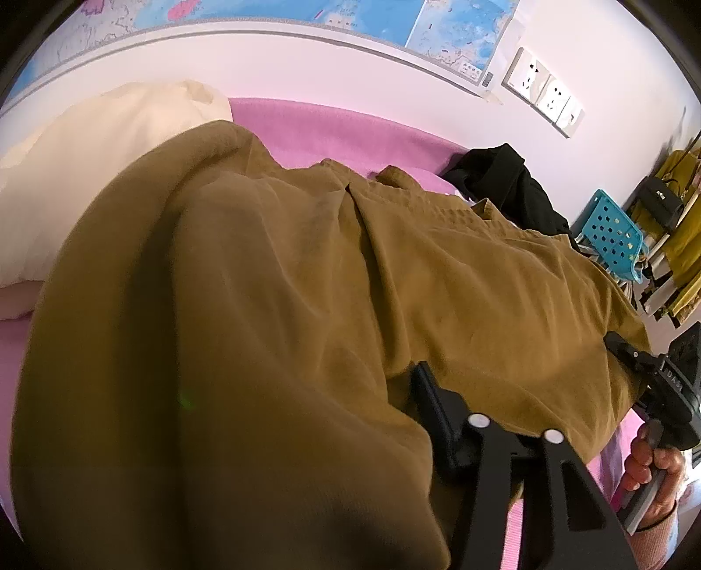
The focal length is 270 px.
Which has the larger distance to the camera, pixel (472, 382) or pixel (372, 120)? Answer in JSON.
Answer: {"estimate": "pixel (372, 120)"}
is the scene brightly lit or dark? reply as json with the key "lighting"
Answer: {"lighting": "brightly lit"}
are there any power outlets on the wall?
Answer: yes, there are
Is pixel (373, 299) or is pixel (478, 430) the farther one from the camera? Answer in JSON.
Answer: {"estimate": "pixel (373, 299)"}
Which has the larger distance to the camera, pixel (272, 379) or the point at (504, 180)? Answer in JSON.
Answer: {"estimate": "point at (504, 180)"}
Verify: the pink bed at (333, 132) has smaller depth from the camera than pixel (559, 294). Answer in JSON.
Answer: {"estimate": false}
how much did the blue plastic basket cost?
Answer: can't tell from the photo
